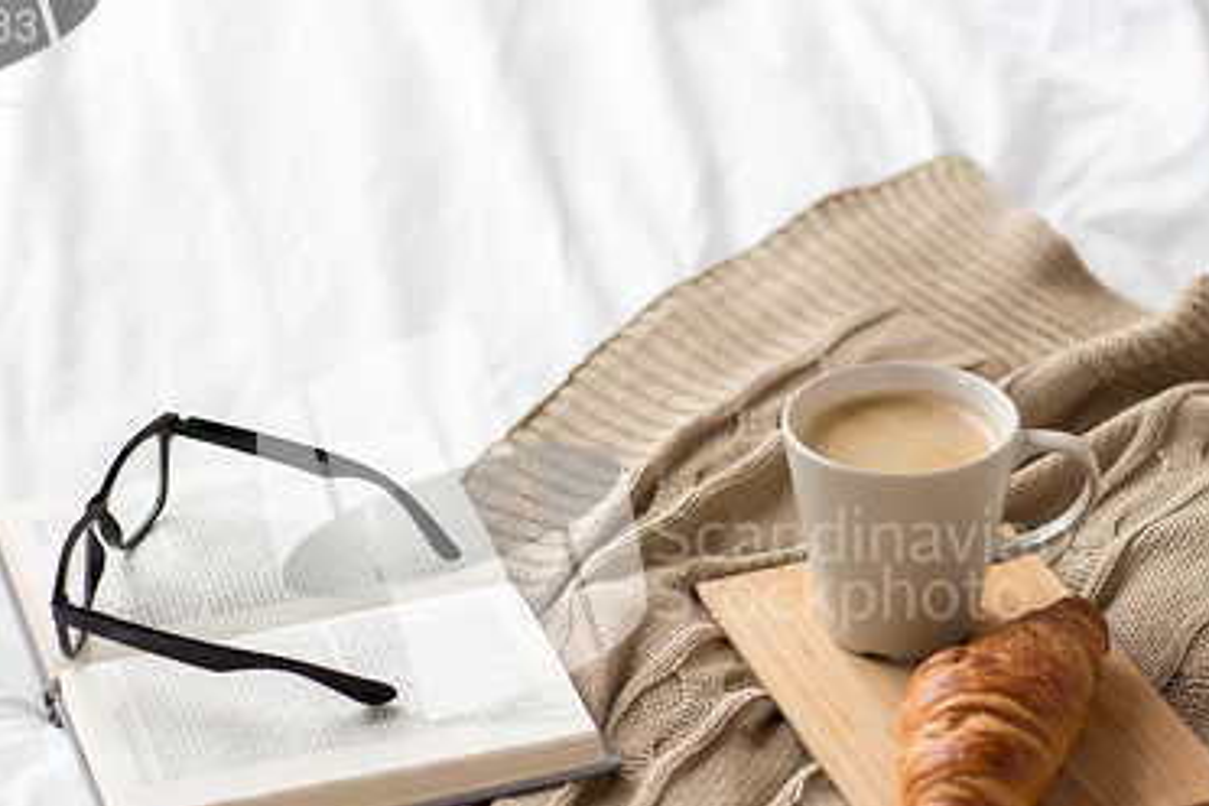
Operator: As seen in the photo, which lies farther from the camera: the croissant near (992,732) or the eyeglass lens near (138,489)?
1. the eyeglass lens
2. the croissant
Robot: 1
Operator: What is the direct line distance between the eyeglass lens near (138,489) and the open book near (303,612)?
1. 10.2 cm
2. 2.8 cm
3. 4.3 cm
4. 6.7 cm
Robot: 1
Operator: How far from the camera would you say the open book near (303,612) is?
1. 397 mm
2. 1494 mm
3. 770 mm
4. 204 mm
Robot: 3
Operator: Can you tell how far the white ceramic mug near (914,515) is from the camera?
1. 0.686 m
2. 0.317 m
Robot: 1
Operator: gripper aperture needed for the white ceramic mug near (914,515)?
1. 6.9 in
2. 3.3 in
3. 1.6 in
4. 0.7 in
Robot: 2
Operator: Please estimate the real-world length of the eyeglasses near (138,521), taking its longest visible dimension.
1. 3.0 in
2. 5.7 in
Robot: 2
